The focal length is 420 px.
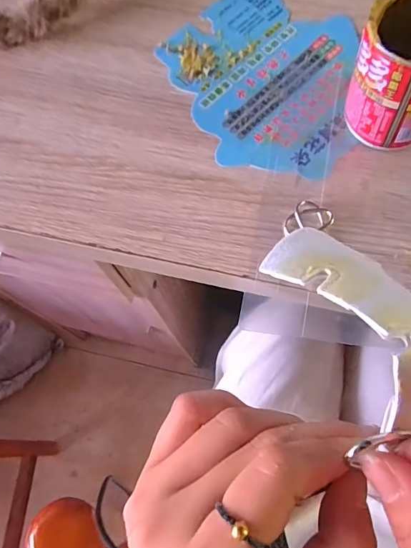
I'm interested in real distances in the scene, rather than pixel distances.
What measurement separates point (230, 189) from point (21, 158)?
15.5 cm

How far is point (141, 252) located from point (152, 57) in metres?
0.165

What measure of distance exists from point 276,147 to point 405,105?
0.090m

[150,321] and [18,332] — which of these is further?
[18,332]

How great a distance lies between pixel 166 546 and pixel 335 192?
0.840 feet

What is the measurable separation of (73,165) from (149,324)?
0.396 metres

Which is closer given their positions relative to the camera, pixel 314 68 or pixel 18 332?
pixel 314 68

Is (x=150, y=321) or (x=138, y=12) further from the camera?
(x=150, y=321)

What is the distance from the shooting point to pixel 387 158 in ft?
1.018

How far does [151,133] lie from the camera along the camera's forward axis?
33.5 centimetres

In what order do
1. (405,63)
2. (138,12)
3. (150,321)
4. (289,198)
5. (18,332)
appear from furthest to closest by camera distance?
(18,332)
(150,321)
(138,12)
(289,198)
(405,63)

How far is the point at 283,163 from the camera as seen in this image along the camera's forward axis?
31.5cm

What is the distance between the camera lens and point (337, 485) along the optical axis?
0.123 m

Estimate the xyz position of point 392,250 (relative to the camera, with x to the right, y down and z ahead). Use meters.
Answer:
(0.129, -0.015, 0.281)

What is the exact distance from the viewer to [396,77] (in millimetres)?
261

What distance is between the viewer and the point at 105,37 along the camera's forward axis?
1.243 ft

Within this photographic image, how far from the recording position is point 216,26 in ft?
1.212

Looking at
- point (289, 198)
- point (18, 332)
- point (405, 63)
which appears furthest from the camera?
point (18, 332)

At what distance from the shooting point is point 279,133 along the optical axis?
325 mm

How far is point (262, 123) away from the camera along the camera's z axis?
33.1cm

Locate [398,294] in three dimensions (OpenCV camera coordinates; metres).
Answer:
(0.068, 0.007, 0.141)

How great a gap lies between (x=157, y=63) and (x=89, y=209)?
0.434ft

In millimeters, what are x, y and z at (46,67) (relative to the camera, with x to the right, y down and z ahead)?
(-121, -157, 371)
